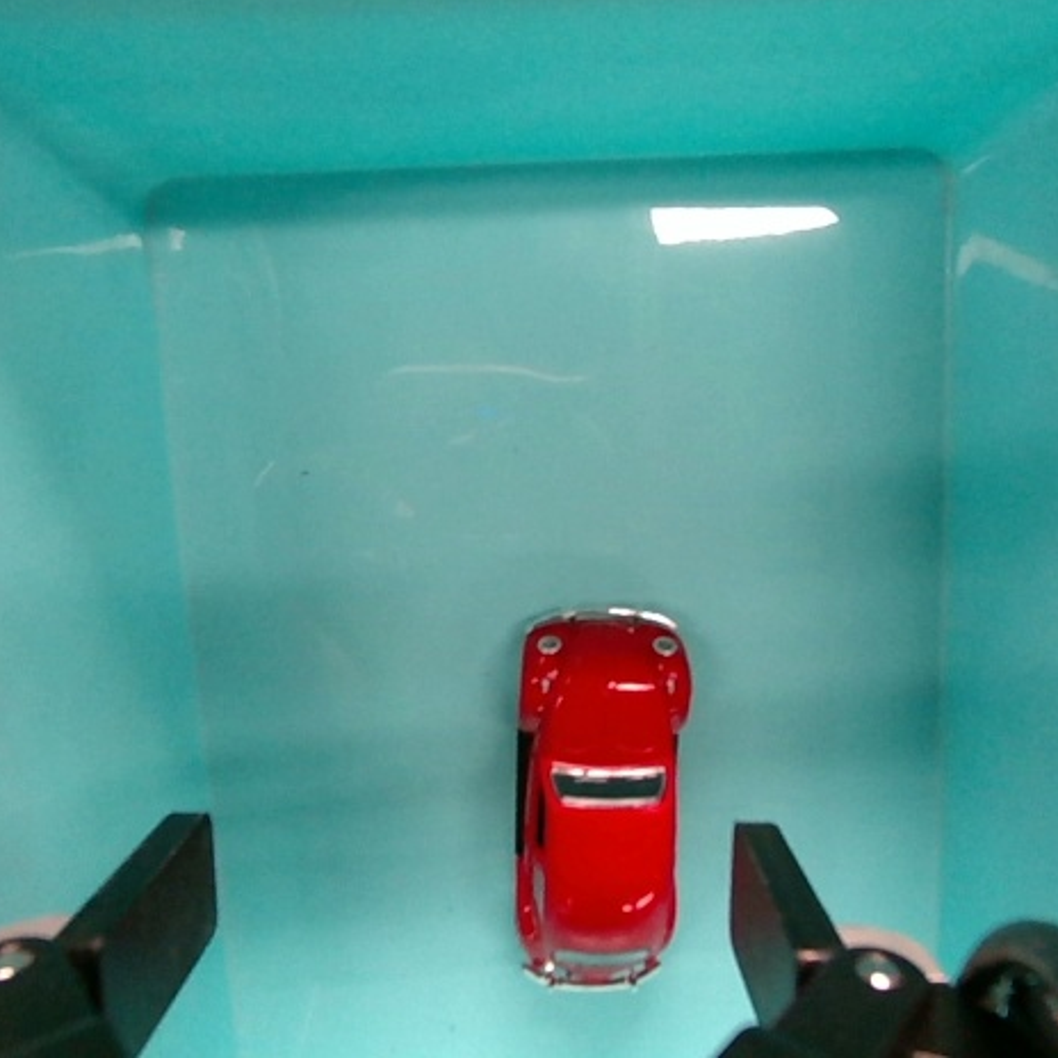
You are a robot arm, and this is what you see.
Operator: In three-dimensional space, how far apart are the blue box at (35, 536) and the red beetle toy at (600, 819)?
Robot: about 146 millimetres
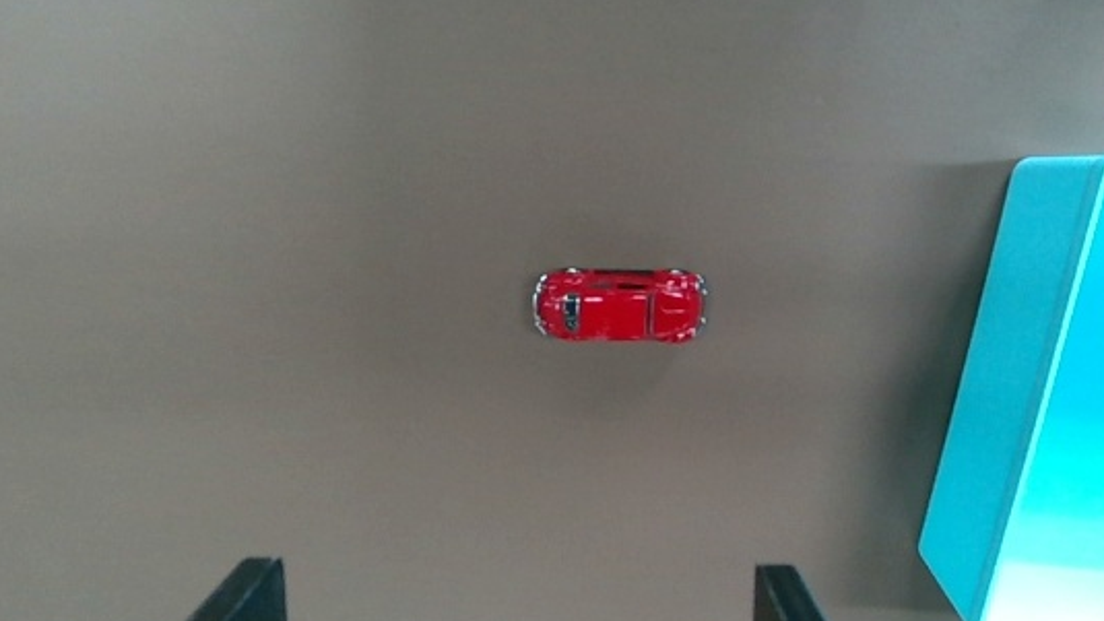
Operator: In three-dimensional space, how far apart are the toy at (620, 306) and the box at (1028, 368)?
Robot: about 250 millimetres
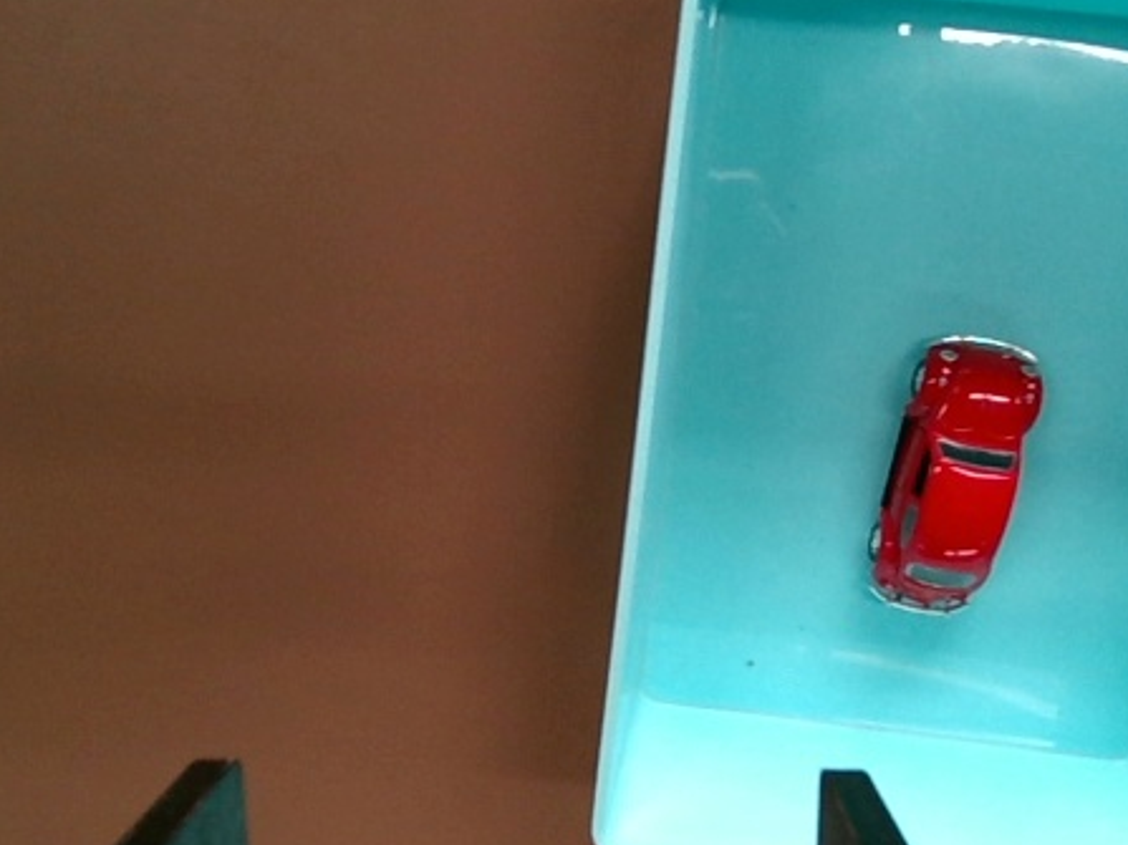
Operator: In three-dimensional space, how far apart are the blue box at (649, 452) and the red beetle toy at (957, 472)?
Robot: about 124 millimetres
